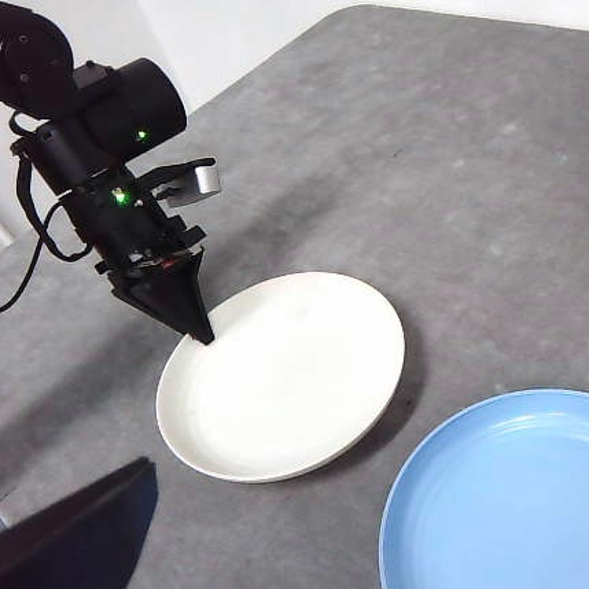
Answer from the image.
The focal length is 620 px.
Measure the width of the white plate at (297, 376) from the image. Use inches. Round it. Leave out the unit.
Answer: 8
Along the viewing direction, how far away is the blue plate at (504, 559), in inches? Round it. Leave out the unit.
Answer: 14
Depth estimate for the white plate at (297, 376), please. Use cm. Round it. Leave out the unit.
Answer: 49
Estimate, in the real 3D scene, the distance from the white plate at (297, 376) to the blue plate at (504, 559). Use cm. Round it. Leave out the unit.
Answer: 21
